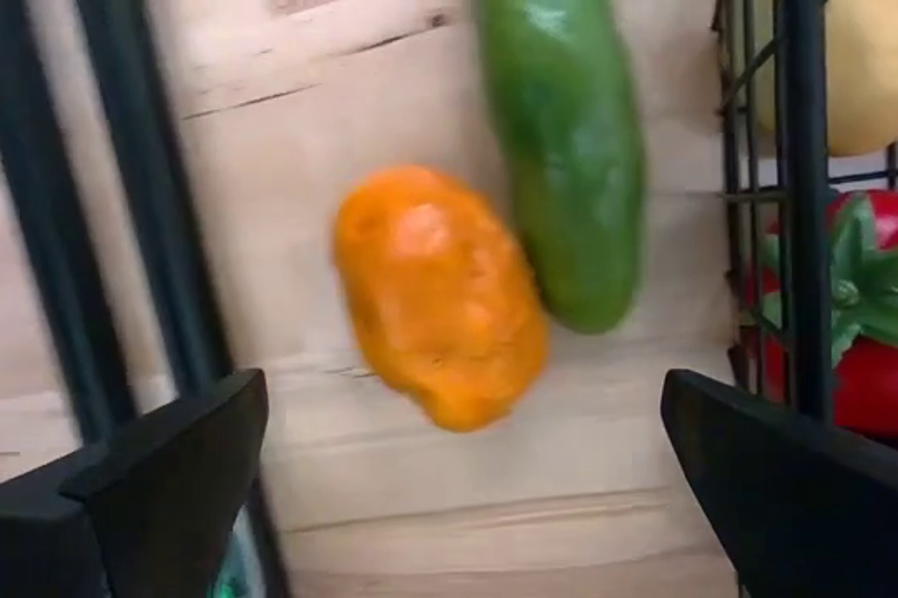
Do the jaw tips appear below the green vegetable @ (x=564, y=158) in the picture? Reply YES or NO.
YES
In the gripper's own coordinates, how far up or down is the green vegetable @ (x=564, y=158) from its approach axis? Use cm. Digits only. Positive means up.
+4.1
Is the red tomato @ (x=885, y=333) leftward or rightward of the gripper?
right
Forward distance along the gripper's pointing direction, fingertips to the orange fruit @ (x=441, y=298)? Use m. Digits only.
0.055
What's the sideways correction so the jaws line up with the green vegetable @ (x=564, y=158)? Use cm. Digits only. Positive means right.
+3.2
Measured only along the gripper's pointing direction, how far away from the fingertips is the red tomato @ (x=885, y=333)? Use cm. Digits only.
3.5
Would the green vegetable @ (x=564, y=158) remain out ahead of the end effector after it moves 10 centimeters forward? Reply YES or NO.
NO
